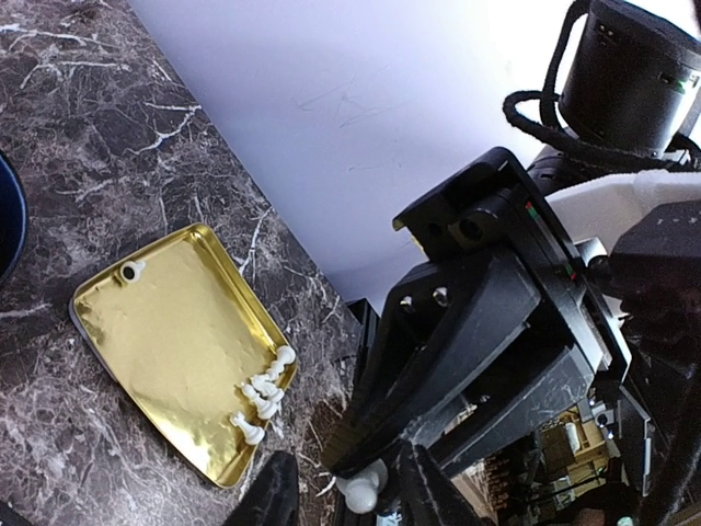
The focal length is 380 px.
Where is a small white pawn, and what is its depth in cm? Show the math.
Position in the image: (266, 408)
Opposite edges: (243, 393), (273, 414)
Size in pixels = √((273 - 243)² + (414 - 393)²) = 37 px
Actual size ≈ 3.0 cm
Depth = focal length · actual size / size in pixels = 380 · 3.0 / 37 = 30.8 cm
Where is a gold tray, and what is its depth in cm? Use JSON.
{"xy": [183, 333], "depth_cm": 27.5}
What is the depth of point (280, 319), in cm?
40.9
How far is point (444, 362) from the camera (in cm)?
9.5
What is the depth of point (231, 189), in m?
0.442
